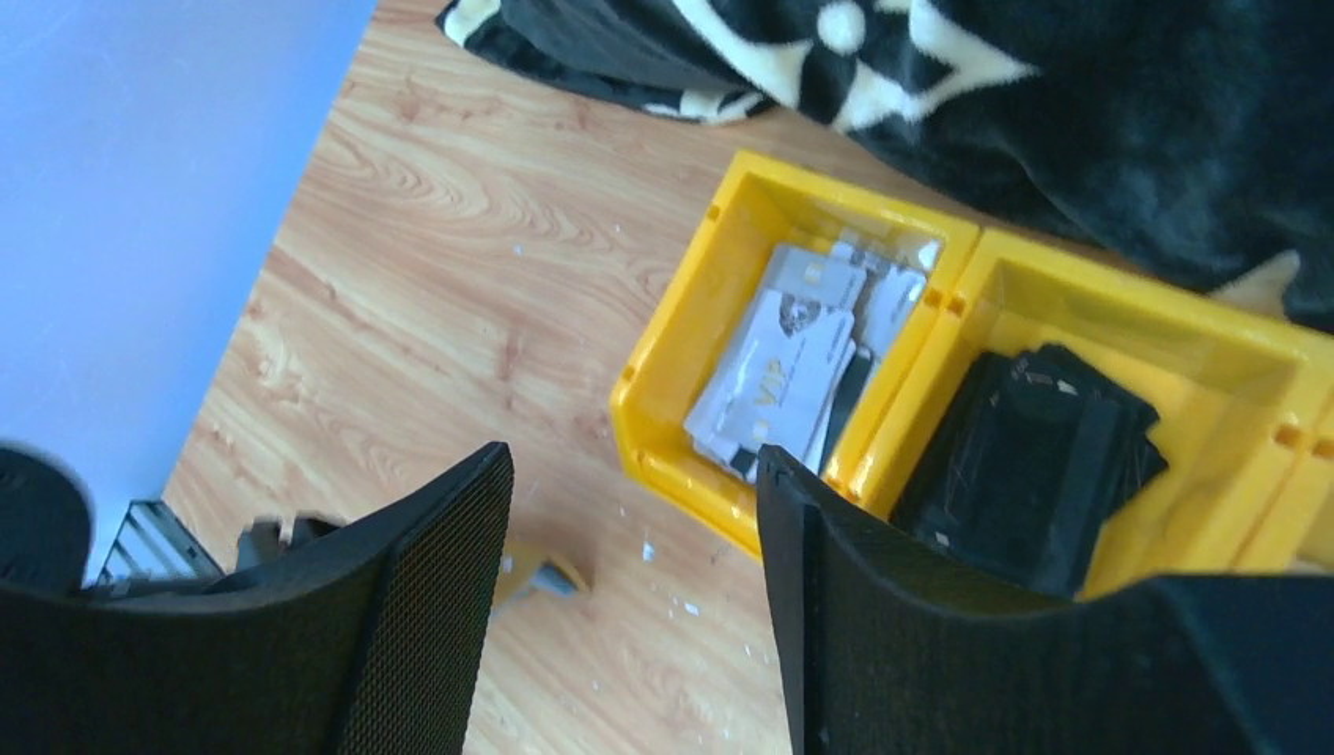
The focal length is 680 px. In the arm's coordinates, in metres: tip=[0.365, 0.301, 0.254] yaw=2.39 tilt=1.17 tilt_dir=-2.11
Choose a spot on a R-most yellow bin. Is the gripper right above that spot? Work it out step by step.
R-most yellow bin: pixel (1229, 370)
Where the gripper would land: (848, 513)
Gap right in the picture ≈ 0.156 m
Gap up in the picture ≈ 0.048 m
Picture right, in the arm's axes = (cos(yaw), sin(yaw)) = (cos(2.39), sin(2.39)) = (-0.731, 0.683)
Picture up, in the arm's axes = (-sin(yaw), cos(yaw)) = (-0.683, -0.731)
Move = gap right · picture right + gap up · picture up = 0.156 · (-0.731, 0.683) + 0.048 · (-0.683, -0.731) = (-0.147, 0.071) m
New position = tip + move = (0.365, 0.301) + (-0.147, 0.071) = (0.218, 0.372) m
Distance to move = √((-0.147)² + 0.071²) = 0.163 m
Lined up (within 0.02 m)? 0.163 ≥ 0.02, so no
